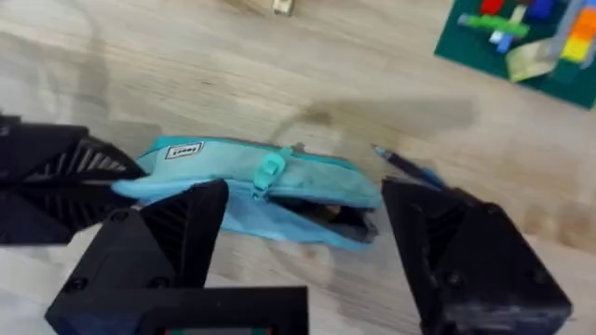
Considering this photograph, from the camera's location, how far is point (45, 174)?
0.25 meters

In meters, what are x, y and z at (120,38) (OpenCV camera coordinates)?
(-0.191, -0.131, 0.358)

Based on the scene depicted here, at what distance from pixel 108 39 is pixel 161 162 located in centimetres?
16.4

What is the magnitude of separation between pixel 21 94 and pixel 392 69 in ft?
1.29

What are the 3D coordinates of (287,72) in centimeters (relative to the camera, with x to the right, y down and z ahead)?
(-1.5, -9.3, 34.8)

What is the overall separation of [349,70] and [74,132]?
0.25 m

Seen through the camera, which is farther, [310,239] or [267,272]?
[267,272]

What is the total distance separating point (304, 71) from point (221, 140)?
0.358 feet

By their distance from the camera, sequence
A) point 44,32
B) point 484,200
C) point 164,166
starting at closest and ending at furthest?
point 164,166 < point 484,200 < point 44,32

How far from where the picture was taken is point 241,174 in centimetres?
26.2

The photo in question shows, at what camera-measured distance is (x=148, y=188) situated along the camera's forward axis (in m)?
0.26

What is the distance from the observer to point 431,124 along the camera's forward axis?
13.40 inches

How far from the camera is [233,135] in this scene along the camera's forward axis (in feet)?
1.16

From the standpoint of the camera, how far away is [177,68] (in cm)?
35.5

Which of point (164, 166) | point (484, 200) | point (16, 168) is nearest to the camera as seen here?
point (16, 168)

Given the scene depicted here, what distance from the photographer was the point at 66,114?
365mm

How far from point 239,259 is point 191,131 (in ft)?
0.47

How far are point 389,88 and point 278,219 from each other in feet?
0.56

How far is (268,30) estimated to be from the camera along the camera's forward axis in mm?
348

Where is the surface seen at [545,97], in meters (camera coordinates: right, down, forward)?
(0.237, -0.064, 0.333)

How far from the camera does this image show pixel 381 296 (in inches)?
13.76

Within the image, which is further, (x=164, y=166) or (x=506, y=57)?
(x=506, y=57)
